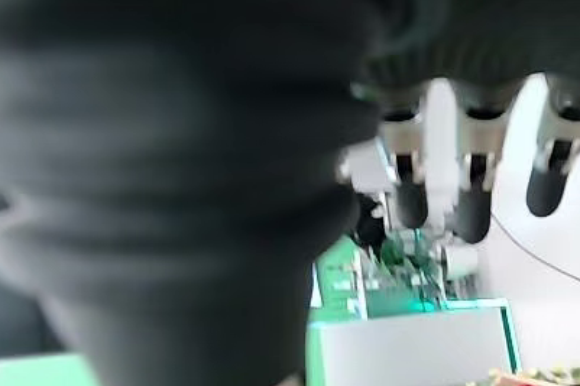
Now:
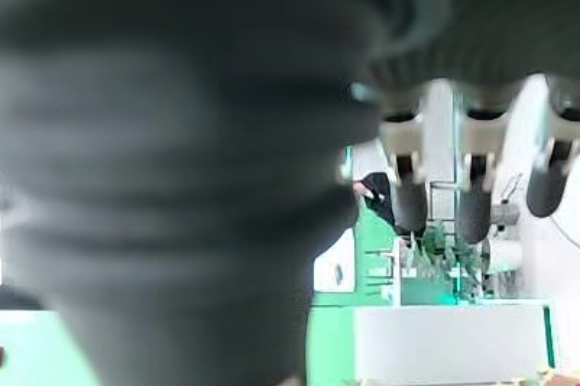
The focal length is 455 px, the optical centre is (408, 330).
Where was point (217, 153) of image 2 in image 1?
on the gripper
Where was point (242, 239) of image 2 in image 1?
on the gripper
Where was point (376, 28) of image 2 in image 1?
on the gripper
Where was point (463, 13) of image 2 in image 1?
on the gripper
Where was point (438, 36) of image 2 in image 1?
on the gripper
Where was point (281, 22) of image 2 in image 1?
on the gripper
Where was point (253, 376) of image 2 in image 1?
on the gripper
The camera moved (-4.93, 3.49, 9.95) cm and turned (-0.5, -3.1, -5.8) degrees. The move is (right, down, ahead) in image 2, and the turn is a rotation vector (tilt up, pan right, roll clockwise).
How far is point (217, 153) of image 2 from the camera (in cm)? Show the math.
Same point in image 1: it moves with the camera, so can't triangulate
Depth ≈ 4.9 cm
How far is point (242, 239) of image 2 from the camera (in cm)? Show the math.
Same point in image 1: it moves with the camera, so can't triangulate
Depth ≈ 5.5 cm
